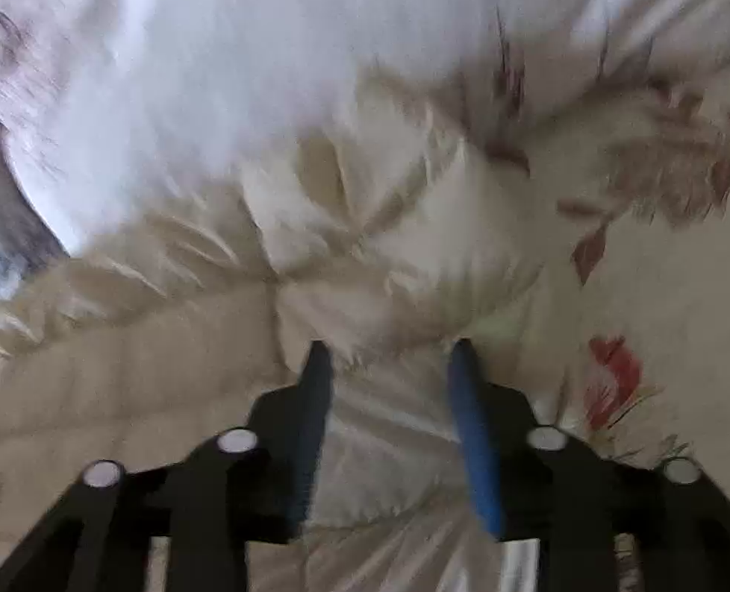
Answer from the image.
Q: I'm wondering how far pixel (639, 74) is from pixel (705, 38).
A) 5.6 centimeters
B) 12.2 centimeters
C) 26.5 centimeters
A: A
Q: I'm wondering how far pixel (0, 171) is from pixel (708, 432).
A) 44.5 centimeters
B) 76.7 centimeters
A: A
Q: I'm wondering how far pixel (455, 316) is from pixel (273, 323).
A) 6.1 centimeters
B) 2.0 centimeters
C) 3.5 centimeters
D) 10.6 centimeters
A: A
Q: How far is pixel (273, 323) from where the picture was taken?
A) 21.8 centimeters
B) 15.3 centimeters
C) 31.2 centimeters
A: B
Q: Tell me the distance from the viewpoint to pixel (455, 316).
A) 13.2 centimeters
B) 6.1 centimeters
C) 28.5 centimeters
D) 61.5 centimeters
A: A
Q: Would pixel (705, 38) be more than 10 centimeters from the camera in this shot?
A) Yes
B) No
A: A
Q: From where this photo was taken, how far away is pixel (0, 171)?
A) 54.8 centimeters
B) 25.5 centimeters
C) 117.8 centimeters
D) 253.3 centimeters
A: B
